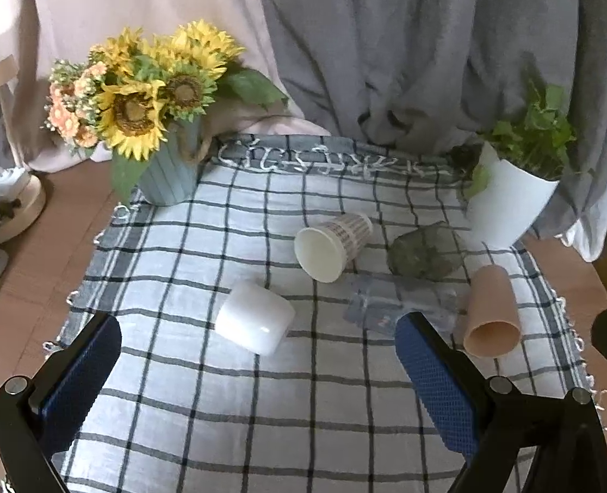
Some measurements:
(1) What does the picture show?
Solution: A gripper faces several cups lying on a checked cloth, with sunflowers and a potted plant behind them.
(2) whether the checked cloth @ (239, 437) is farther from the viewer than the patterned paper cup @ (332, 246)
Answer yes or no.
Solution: no
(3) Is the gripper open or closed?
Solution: The gripper is open.
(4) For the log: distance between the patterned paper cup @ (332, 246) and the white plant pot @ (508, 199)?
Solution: 28.6cm
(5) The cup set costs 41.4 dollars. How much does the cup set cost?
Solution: 41.4 dollars
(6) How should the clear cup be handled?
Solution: Gently, with a light grip.
